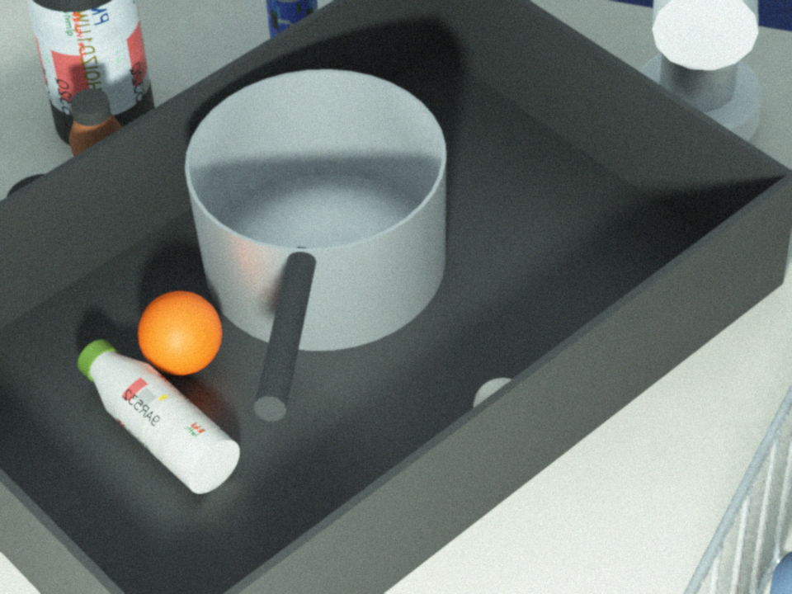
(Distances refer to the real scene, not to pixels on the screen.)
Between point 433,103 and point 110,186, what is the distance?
31.2cm

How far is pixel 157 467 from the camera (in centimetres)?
152.8

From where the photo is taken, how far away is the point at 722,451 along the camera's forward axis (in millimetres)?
1520

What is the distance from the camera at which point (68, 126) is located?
1.750 m

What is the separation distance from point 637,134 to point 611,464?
0.295 meters

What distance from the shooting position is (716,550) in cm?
120.1

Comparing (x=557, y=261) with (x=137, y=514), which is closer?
(x=137, y=514)

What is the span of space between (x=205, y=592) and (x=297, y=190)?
39.8 cm

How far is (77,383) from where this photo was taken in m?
1.586

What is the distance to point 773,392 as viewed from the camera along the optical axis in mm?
1556

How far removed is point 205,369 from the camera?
159.0 cm

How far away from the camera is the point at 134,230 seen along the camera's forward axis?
1.674 metres

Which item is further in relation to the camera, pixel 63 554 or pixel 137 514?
pixel 137 514

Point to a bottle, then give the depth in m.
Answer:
[160,417], 1.501 m

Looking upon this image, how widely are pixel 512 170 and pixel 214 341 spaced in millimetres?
317

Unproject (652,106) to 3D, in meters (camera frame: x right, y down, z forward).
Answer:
(0.202, -0.150, 1.626)

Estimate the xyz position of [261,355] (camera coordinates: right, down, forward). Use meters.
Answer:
(-0.104, 0.045, 1.597)

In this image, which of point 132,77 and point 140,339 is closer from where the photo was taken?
point 140,339
